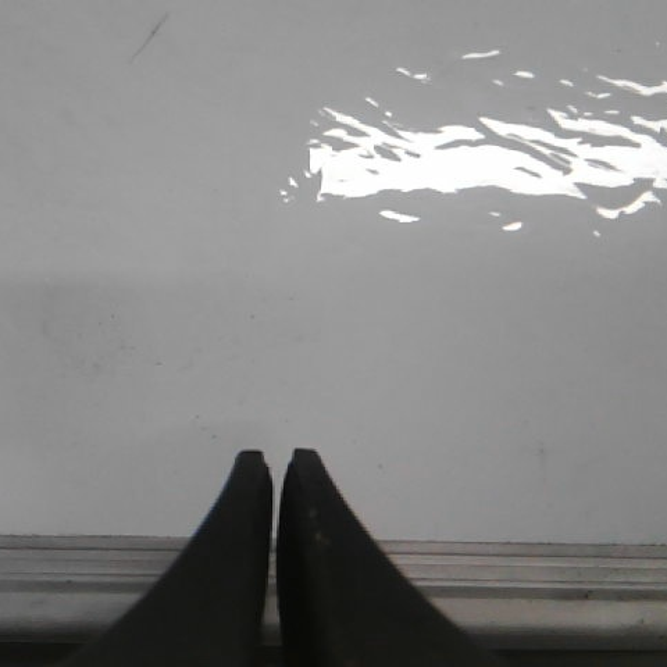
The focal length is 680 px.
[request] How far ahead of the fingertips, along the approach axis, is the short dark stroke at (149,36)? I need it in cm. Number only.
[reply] 11
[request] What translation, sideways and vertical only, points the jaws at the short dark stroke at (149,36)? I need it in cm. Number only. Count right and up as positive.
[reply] [-3, +7]
